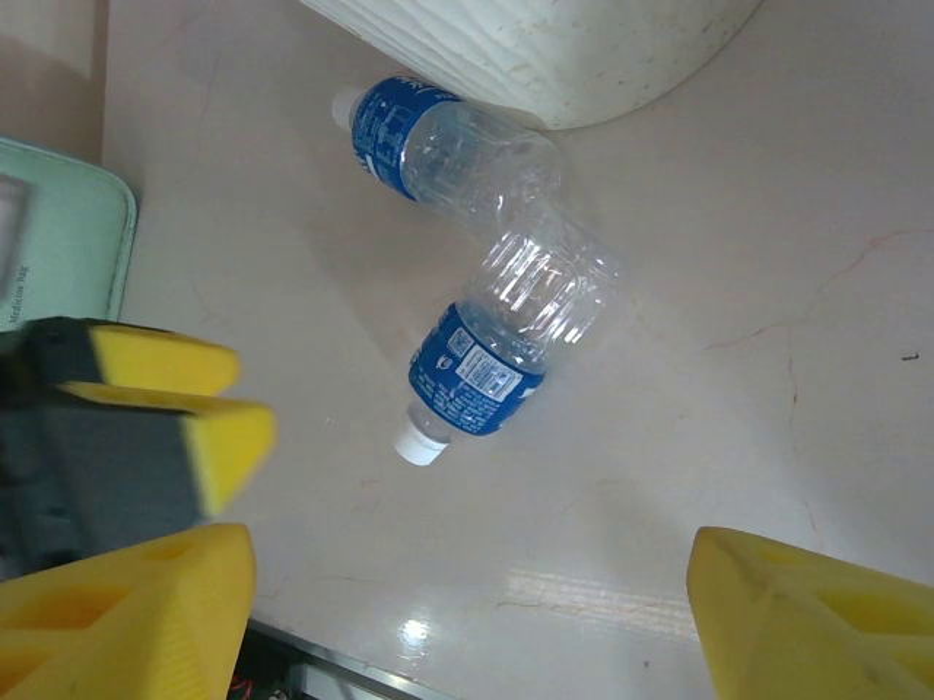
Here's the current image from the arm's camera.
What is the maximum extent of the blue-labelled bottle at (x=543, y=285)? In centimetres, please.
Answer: 15.9
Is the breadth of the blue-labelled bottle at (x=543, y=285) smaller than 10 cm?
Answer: Yep
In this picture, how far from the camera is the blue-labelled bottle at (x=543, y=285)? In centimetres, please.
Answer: 28.2
